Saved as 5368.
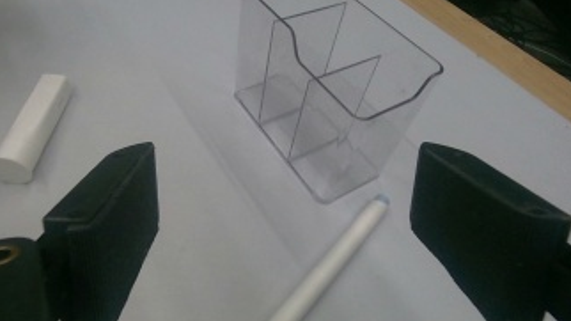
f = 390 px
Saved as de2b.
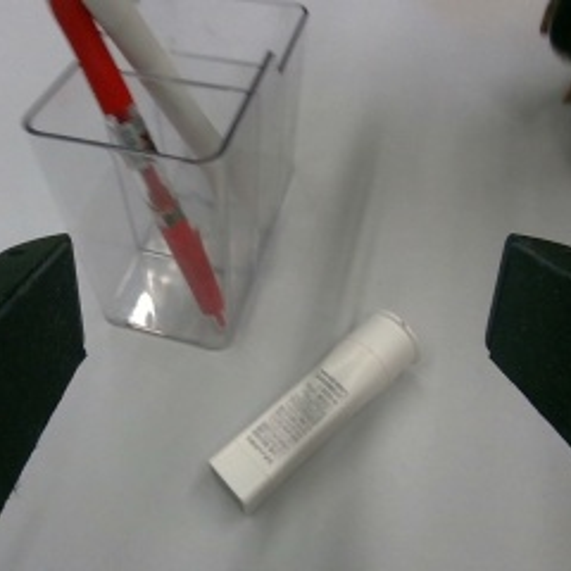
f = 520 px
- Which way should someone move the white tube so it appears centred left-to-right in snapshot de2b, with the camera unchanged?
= left
